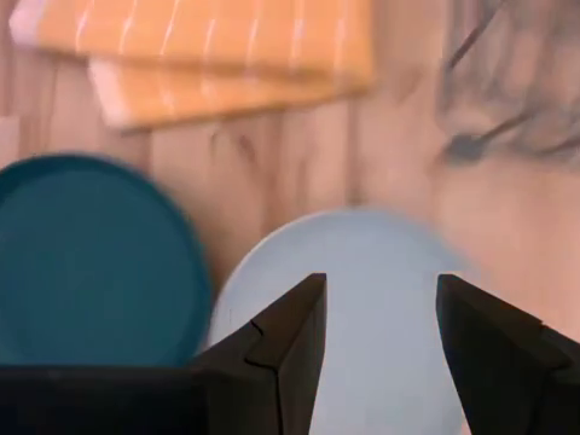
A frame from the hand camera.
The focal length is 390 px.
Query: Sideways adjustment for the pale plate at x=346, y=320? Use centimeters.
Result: Left by 1.3 cm
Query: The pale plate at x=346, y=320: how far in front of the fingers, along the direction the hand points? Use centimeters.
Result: 15.5 cm
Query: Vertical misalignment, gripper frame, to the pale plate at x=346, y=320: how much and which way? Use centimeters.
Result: Down by 12.0 cm
